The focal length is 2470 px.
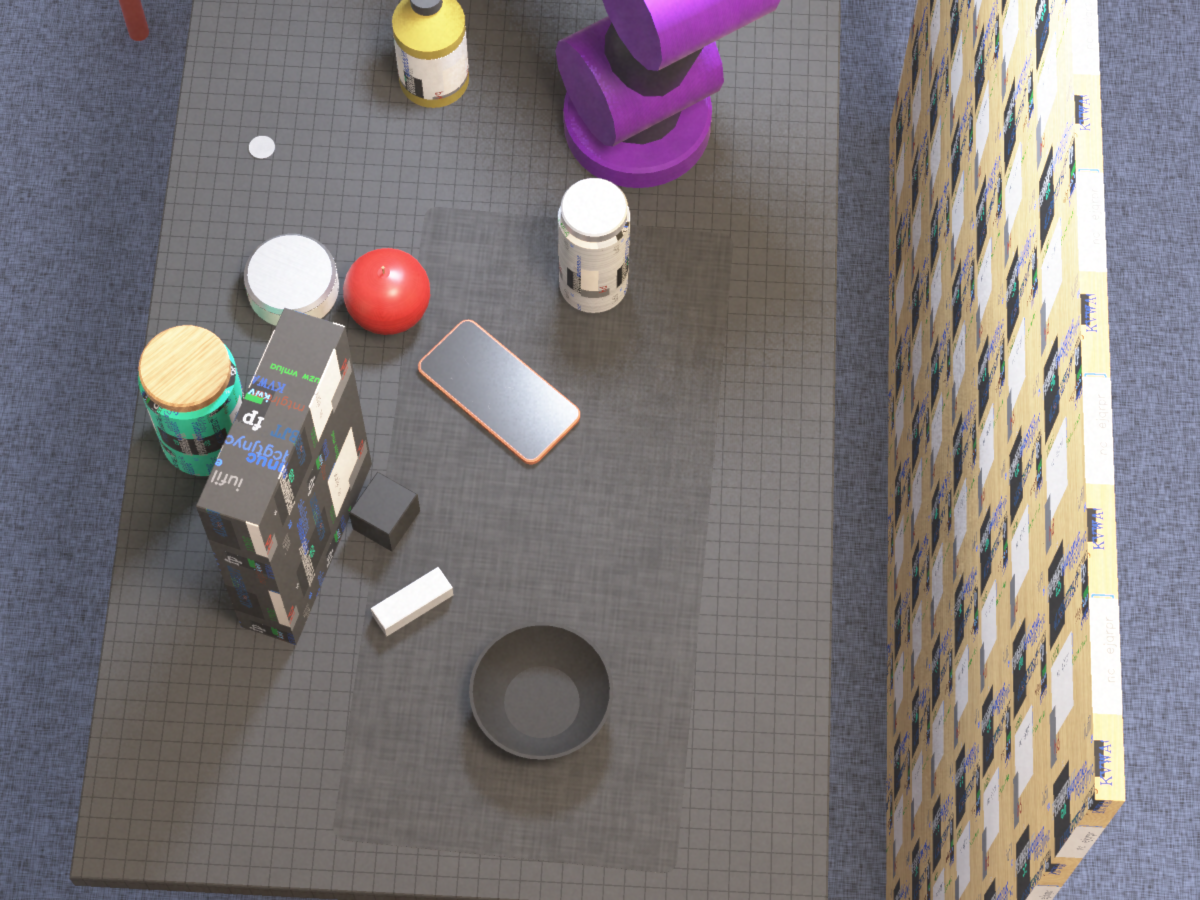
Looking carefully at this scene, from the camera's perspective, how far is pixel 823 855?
2084 millimetres

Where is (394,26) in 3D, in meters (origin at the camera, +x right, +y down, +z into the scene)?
(-0.191, -0.395, 2.297)

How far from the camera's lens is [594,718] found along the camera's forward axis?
211.0 centimetres

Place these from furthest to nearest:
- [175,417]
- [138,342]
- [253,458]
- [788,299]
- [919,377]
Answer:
[138,342] → [919,377] → [788,299] → [175,417] → [253,458]

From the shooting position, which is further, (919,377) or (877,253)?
(877,253)

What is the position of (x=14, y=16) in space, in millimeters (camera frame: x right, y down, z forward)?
(-810, -600, 3412)

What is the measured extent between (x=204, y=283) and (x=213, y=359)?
215 mm

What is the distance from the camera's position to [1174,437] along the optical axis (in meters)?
3.166

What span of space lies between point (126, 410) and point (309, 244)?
96.6cm

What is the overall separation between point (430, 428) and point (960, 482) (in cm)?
55.1

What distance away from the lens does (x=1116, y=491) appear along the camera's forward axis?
3.135m

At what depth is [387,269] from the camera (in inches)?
87.58

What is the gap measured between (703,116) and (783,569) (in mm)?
452

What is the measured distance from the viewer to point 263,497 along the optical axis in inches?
75.30

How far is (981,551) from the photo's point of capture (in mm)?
2271

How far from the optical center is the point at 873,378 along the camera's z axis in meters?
3.197

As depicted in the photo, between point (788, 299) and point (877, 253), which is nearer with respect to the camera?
point (788, 299)
